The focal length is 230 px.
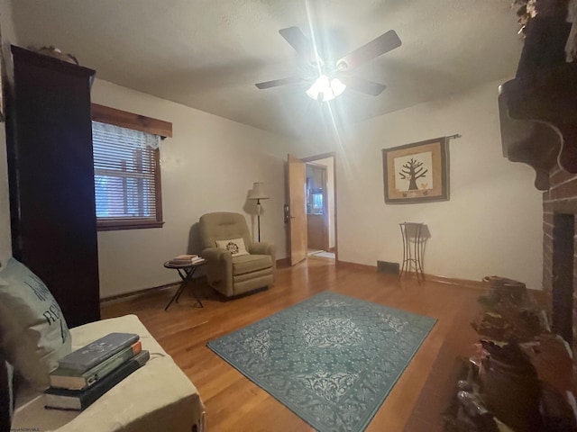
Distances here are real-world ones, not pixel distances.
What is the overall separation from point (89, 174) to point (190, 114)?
2.10 meters

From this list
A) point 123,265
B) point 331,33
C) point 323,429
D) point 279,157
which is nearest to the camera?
point 323,429

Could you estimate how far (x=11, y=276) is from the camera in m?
0.80

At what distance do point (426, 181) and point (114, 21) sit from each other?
3744 mm

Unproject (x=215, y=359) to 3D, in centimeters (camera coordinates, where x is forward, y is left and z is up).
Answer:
(160, 51, -101)

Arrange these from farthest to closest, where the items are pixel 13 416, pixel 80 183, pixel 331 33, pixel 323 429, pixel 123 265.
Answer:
1. pixel 123 265
2. pixel 331 33
3. pixel 80 183
4. pixel 323 429
5. pixel 13 416

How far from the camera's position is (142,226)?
285 centimetres

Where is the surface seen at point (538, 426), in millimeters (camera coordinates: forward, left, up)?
(900, -983, -827)

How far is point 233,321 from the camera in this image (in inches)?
84.6

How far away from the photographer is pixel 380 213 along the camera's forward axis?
3.71m

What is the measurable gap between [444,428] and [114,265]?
3201 mm

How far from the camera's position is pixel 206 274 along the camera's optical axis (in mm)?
3000

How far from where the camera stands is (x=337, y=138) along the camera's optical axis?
13.6ft

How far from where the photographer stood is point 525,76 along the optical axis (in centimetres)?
75

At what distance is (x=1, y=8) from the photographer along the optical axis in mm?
1359

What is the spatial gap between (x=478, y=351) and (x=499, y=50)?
2.63 m

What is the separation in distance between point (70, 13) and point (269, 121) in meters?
2.47

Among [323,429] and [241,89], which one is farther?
[241,89]

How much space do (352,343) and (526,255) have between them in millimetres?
2419

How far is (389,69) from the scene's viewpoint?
95.3 inches

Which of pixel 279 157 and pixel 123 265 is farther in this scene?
pixel 279 157

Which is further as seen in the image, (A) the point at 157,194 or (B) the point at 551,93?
(A) the point at 157,194

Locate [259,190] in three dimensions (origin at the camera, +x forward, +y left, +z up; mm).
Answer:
(3684, 471, 413)
